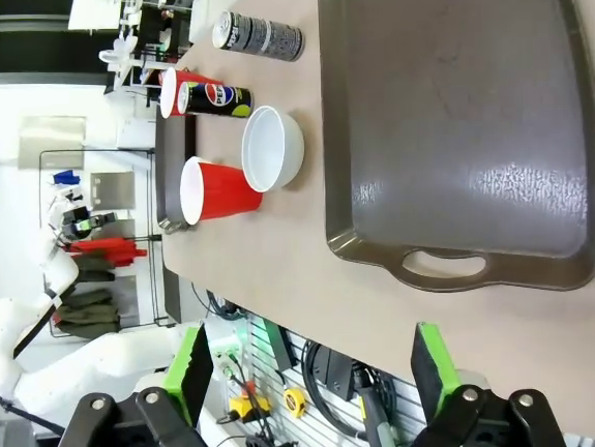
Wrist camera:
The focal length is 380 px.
point (318, 218)-to-point (48, 42) depth gap:
2.687 meters
depth at point (23, 360):
3.135 meters
true distance point (132, 110) to point (318, 218):
4.037 meters
greater camera distance (point (304, 382), point (132, 110)):
point (132, 110)
point (535, 286) compared to point (376, 376), nearer:
point (535, 286)
distance point (23, 360) to point (48, 42):
3.483 meters
